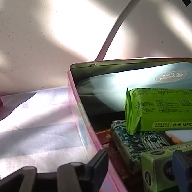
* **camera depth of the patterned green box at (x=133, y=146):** 230 millimetres
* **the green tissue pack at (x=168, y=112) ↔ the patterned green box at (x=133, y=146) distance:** 60 millimetres
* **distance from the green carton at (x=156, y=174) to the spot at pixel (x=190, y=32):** 442 millimetres
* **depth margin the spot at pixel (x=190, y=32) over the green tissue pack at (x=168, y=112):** 253 millimetres
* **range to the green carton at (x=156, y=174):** 168 millimetres
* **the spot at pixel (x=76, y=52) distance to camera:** 436 millimetres
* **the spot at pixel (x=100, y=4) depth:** 397 millimetres
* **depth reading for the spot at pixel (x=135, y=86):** 341 millimetres
